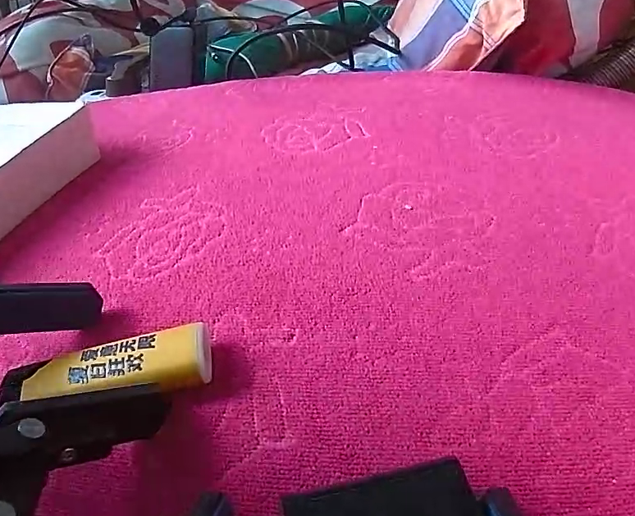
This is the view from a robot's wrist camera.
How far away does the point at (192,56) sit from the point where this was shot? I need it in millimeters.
402 millimeters.

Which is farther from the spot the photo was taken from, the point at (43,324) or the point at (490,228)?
The point at (490,228).

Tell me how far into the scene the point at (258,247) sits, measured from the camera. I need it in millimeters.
207 millimeters.

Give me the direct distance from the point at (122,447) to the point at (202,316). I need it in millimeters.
57 millimeters.

